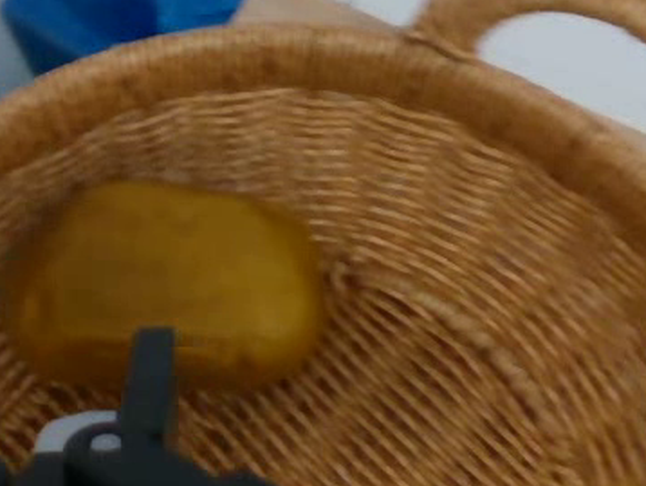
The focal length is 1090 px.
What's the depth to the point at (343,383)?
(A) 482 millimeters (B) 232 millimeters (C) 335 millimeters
C
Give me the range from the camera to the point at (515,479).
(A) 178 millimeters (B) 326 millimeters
B
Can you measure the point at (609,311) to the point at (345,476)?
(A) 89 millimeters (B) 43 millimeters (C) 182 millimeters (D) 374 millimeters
A
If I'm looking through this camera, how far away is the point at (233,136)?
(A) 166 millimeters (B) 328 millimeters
B
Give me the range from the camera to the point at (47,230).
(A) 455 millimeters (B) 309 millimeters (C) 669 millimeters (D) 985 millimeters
B
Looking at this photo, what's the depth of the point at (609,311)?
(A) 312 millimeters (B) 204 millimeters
A
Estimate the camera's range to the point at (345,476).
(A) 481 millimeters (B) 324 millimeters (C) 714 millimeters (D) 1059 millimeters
B
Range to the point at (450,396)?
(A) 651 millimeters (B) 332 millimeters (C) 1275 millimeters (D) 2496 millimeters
B
